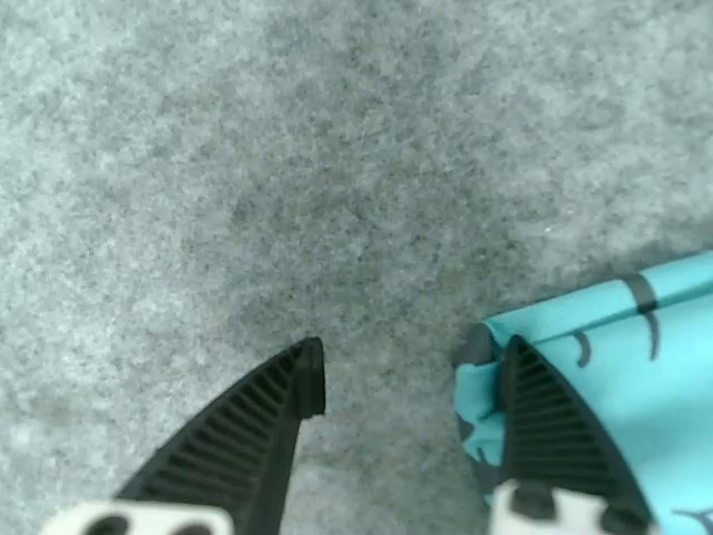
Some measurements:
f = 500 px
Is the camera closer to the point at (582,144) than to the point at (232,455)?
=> No.
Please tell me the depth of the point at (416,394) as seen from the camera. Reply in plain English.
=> It's about 0.122 m away.
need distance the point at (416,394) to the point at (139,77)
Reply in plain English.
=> About 0.097 m.
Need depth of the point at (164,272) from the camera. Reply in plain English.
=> About 0.120 m from the camera.
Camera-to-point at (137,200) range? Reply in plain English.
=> The point at (137,200) sits about 0.118 m away.
